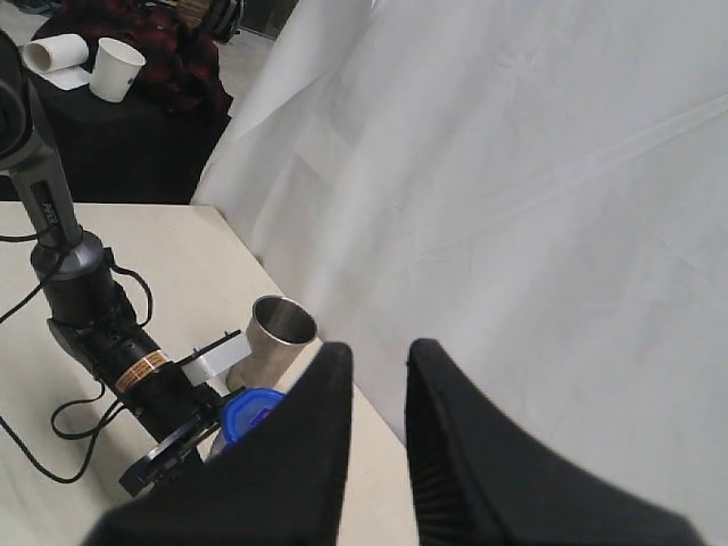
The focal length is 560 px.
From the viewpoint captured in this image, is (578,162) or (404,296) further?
(404,296)

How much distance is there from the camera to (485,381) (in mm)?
749

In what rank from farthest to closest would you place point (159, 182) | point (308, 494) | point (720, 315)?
point (159, 182) > point (720, 315) > point (308, 494)

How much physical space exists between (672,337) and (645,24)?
0.348m

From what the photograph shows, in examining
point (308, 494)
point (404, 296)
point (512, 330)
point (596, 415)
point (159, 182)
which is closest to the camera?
point (308, 494)

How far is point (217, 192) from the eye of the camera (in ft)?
3.444

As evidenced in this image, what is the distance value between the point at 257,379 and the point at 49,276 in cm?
32.1

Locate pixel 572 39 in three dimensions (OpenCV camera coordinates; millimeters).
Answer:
(252, -253, 678)

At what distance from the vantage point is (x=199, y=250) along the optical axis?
94.3 cm

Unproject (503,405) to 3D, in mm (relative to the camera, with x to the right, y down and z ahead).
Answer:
(184, 203, 735)

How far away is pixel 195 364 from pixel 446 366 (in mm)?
432

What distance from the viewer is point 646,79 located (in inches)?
24.89

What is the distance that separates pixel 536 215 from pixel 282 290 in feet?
1.502

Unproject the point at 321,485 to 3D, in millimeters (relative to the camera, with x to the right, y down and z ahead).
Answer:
(-5, 27, 64)

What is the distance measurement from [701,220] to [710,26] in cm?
20.3

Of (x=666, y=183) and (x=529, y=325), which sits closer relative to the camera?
(x=666, y=183)

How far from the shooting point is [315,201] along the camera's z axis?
912 mm

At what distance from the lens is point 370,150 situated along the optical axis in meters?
0.848

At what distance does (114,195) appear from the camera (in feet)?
3.313

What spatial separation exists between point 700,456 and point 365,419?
0.420 m

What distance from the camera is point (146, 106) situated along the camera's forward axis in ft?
3.320

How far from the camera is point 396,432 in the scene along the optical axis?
0.833 m

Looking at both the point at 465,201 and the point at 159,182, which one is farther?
the point at 159,182
